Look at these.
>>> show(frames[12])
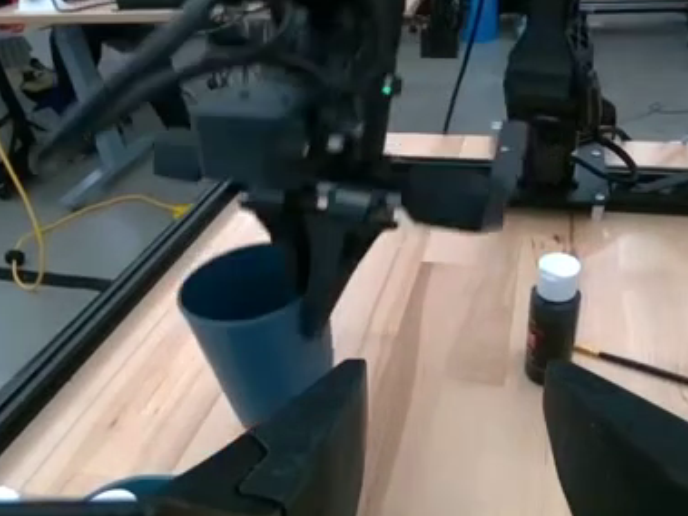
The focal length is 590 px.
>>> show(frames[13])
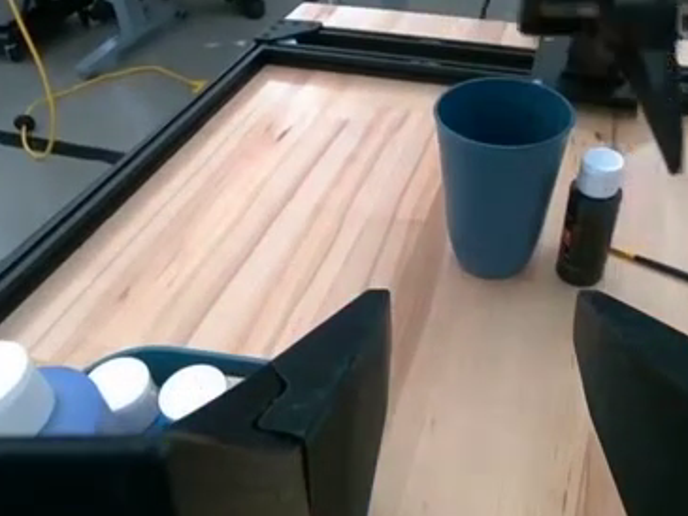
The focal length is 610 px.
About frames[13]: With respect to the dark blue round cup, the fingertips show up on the left side of the frame.
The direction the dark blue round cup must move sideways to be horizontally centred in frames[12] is right.
